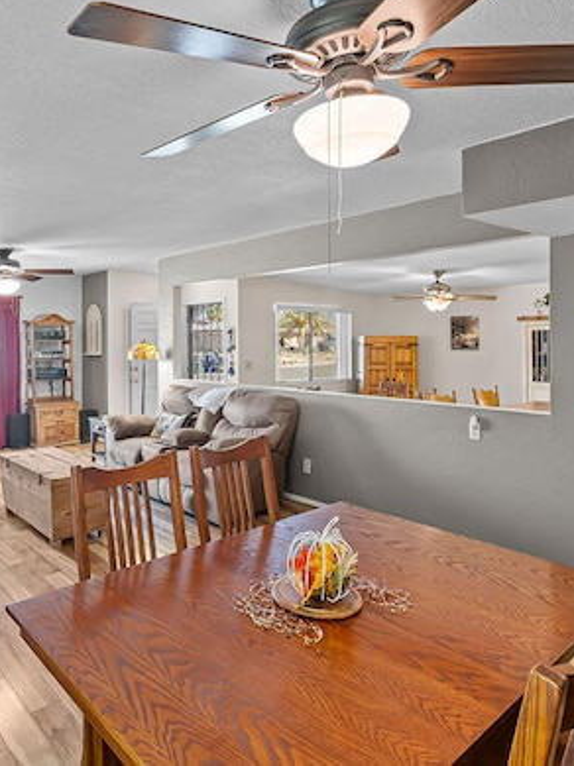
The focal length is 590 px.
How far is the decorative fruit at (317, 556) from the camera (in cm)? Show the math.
Opposite edges: (302, 532), (336, 602)
True size ≈ 20.9 cm
Size in the image = √((336 - 302)² + (602 - 532)²) = 78 px
Depth = focal length × true size / size in the image = 590 × 20.9 / 78 = 158.1 cm
